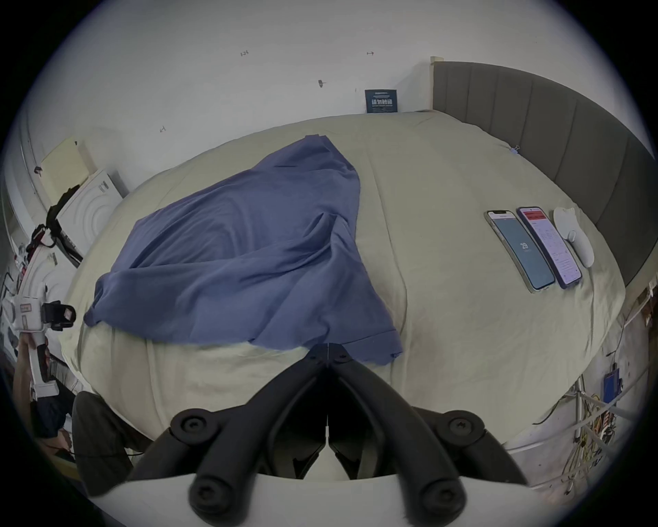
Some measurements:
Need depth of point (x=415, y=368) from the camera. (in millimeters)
Approximately 139 mm
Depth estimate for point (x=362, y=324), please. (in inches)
Approximately 6.3 in
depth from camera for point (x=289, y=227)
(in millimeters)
Approximately 258 mm
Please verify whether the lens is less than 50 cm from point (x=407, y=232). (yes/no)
Yes
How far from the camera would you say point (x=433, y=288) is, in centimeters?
Approximately 18.1 cm
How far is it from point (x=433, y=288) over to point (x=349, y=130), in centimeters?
Approximately 55.0 cm
